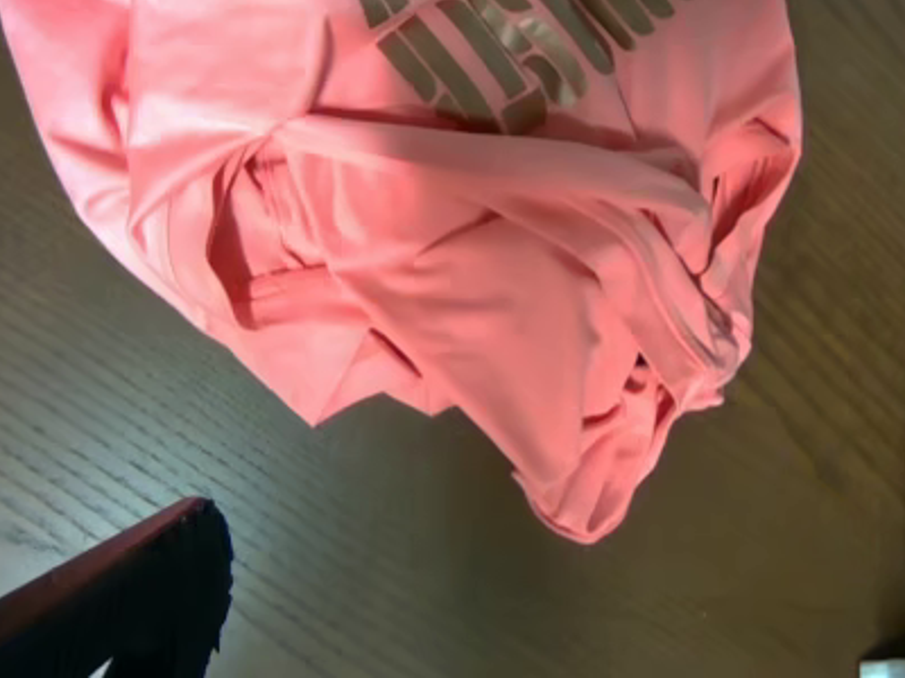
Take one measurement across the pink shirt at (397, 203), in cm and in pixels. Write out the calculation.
Real size ≈ 27.5 cm
Edge pixels: (75, 203), (777, 203)
Apparent size = 777 - 75 = 702 px
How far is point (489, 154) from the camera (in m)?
0.264
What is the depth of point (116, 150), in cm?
25.0
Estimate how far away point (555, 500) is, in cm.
30.0
